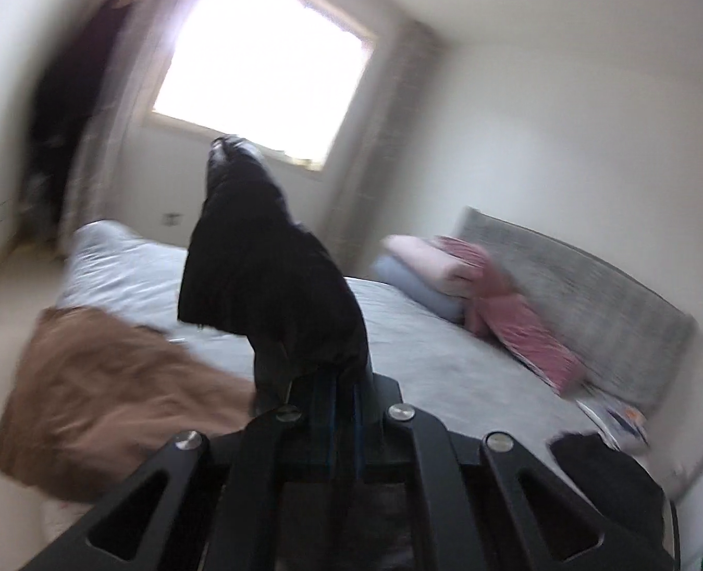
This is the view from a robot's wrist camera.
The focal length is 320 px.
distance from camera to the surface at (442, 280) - 1.51 metres
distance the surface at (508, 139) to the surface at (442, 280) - 1.45 metres
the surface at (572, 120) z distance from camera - 1.67 metres
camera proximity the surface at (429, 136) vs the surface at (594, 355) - the surface at (594, 355)
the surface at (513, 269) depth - 1.82 metres
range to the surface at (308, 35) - 1.78 metres
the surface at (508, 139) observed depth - 2.07 metres
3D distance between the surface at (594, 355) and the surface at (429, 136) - 2.18 metres
